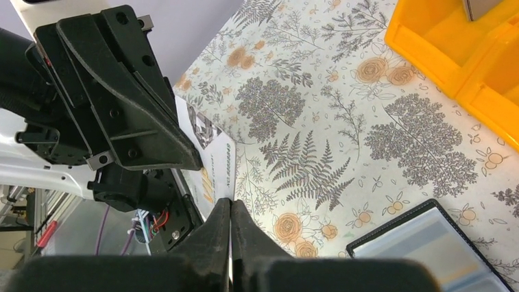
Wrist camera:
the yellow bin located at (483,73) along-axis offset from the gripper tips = 0.151 metres.
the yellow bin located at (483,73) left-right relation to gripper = Right.
